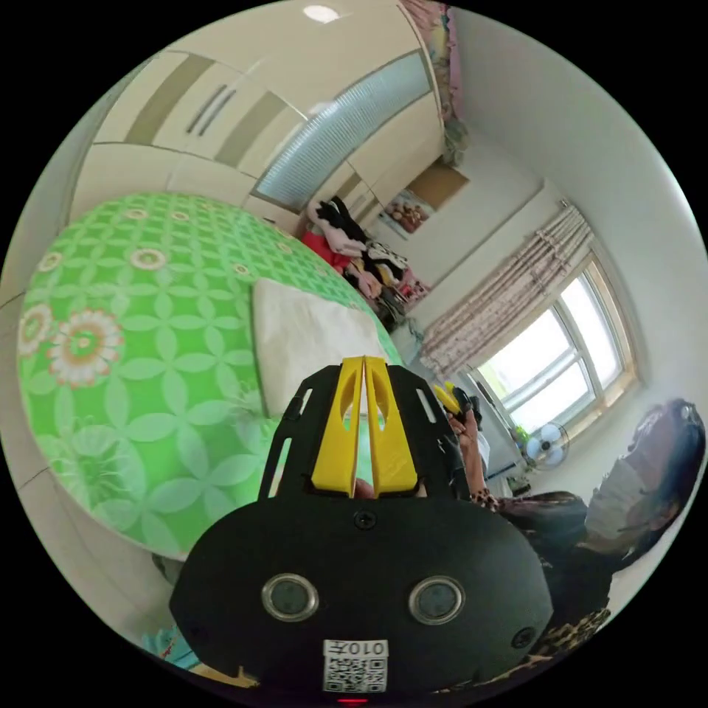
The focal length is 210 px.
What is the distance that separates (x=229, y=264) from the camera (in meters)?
0.471

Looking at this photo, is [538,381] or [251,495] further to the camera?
[538,381]

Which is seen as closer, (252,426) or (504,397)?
(252,426)

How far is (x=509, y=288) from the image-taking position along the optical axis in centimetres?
167.4

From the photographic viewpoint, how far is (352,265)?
1.905 metres

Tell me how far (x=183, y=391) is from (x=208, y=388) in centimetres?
4.0

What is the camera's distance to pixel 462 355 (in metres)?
2.116

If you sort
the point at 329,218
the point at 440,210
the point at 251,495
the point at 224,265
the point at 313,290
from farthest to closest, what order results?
the point at 440,210, the point at 329,218, the point at 313,290, the point at 224,265, the point at 251,495

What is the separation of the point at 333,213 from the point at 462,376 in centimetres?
215.9

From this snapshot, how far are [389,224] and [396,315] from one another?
120.1 centimetres

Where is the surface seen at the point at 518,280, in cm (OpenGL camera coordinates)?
(163.3, 81.3, -161.9)

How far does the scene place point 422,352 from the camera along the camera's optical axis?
2.253 meters

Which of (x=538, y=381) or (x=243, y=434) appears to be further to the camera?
(x=538, y=381)

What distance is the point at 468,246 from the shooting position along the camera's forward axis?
193.8 cm

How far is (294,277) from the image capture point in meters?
0.695

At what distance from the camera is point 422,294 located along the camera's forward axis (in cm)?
225.8

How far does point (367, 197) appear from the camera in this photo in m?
1.608

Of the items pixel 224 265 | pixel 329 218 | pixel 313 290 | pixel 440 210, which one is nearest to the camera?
pixel 224 265

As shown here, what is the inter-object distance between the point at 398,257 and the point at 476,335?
1.168 meters

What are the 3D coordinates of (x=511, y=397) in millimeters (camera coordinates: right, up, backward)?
(2229, -513, -2467)

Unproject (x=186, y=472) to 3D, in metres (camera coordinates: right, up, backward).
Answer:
(-0.205, -0.133, -0.178)

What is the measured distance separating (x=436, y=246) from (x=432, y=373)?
1492 mm

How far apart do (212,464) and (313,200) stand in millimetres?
1697
